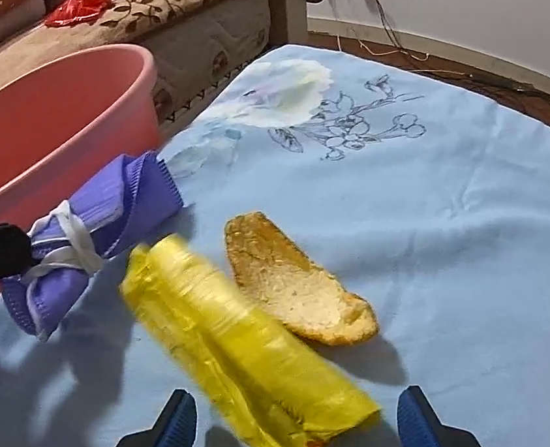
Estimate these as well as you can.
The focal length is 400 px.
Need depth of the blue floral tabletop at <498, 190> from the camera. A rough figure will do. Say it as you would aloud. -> Eighteen centimetres
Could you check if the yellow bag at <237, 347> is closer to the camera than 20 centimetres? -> Yes
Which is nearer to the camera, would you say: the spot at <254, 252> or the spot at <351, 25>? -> The spot at <254, 252>
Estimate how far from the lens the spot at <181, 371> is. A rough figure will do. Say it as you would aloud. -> Fourteen centimetres
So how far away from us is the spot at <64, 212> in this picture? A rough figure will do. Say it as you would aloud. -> Fifteen centimetres
